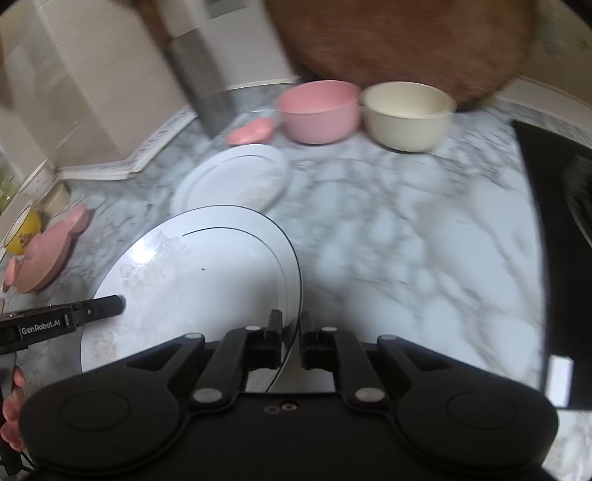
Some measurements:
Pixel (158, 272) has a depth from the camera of 21 cm.
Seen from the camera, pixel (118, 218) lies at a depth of 38 cm.
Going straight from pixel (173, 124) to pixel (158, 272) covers 29 cm.
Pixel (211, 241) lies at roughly 21 cm from the camera.
